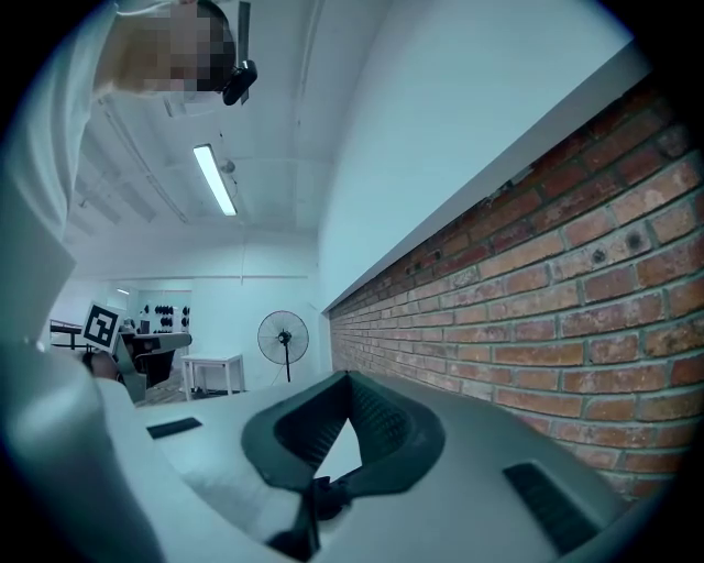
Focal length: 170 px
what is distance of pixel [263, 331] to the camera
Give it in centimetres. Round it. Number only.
239

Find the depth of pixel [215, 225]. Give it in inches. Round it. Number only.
109

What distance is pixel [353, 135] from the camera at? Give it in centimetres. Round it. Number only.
106

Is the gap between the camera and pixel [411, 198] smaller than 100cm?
yes

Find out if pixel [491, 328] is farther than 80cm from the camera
no

